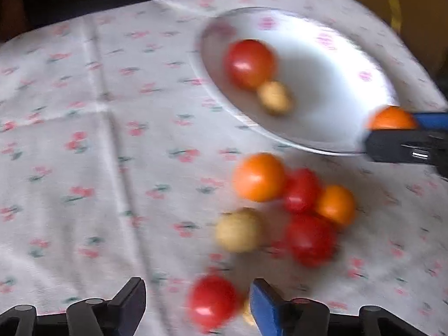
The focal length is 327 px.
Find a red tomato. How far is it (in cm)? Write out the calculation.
Location: (212, 301)
Opposite edges: (191, 319), (232, 284)
Size in the image = √((232 − 191)² + (319 − 284)²) = 54 px
Real size ≈ 3.0 cm
Depth = focal length × real size / size in the image = 327 × 3.0 / 54 = 18.2 cm
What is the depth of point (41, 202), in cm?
19.5
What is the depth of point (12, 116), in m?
0.220
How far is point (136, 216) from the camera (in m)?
0.201
